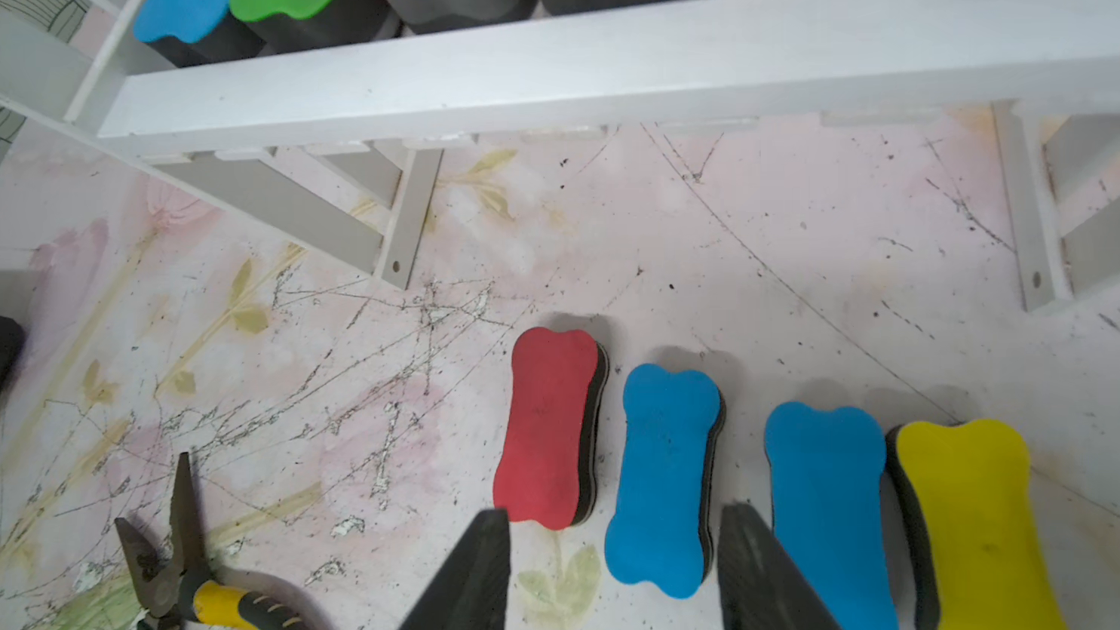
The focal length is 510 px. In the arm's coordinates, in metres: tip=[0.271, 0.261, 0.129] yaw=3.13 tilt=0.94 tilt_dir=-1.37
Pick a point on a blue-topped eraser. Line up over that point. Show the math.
Blue-topped eraser: at (658, 535)
Spot straight below the gripper: (685, 520)
Offset right in the image ~ -0.010 m
Offset up in the image ~ -0.004 m
Image right, in the arm's axes = (cos(yaw), sin(yaw)) = (cos(3.13), sin(3.13)) = (-1.000, 0.012)
Image up, in the arm's axes = (-sin(yaw), cos(yaw)) = (-0.012, -1.000)
Move = offset right * image right + offset up * image up = -0.010 * (-1.000, 0.012) + (-0.004) * (-0.012, -1.000) = (0.010, 0.004) m
Goal = tip + move = (0.271, 0.261) + (0.010, 0.004) = (0.281, 0.265) m
Distance to move = sqrt(0.010**2 + 0.004**2) = 0.011 m
Lined up before the move (within 0.02 m)? 0.011 < 0.02, so yes
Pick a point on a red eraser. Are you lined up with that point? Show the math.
Red eraser: at (557, 362)
Spot straight below the gripper: (685, 520)
Offset right in the image ~ -0.051 m
Offset up in the image ~ 0.055 m
Image right, in the arm's axes = (cos(yaw), sin(yaw)) = (cos(3.13), sin(3.13)) = (-1.000, 0.012)
Image up, in the arm's axes = (-sin(yaw), cos(yaw)) = (-0.012, -1.000)
Move = offset right * image right + offset up * image up = -0.051 * (-1.000, 0.012) + 0.055 * (-0.012, -1.000) = (0.050, -0.056) m
Goal = tip + move = (0.271, 0.261) + (0.050, -0.056) = (0.321, 0.205) m
Distance to move = sqrt(0.050**2 + (-0.056)**2) = 0.075 m
Lined up (within 0.02 m)? 0.075 >= 0.02, so no
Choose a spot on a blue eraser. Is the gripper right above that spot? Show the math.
Blue eraser: at (185, 7)
Spot straight below the gripper: (685, 520)
Offset right in the image ~ -0.107 m
Offset up in the image ~ 0.117 m
Image right, in the arm's axes = (cos(yaw), sin(yaw)) = (cos(3.13), sin(3.13)) = (-1.000, 0.012)
Image up, in the arm's axes = (-sin(yaw), cos(yaw)) = (-0.012, -1.000)
Move = offset right * image right + offset up * image up = -0.107 * (-1.000, 0.012) + 0.117 * (-0.012, -1.000) = (0.106, -0.118) m
Goal = tip + move = (0.271, 0.261) + (0.106, -0.118) = (0.377, 0.143) m
Distance to move = sqrt(0.106**2 + (-0.118)**2) = 0.159 m
Lined up (within 0.02 m)? 0.159 >= 0.02, so no
